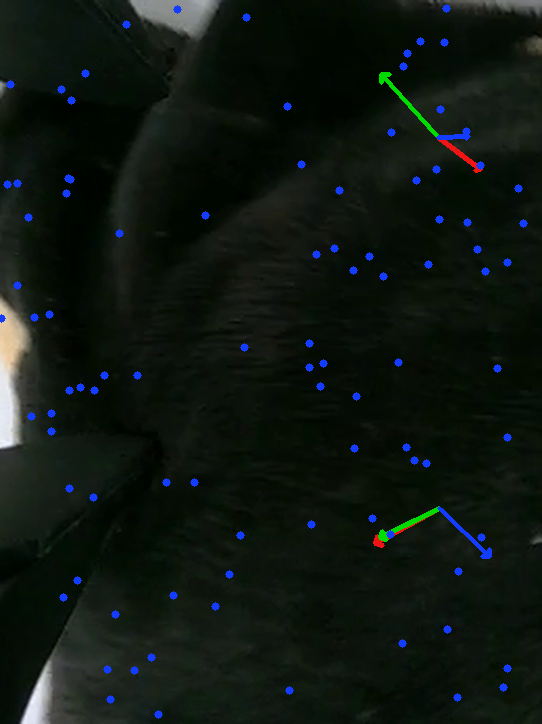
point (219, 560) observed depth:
14 cm
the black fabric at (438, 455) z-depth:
13 cm
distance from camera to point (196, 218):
15 cm
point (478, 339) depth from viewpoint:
13 cm
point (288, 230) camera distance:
14 cm
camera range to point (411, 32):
15 cm
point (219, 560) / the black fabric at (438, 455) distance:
4 cm
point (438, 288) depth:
13 cm
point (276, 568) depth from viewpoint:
14 cm
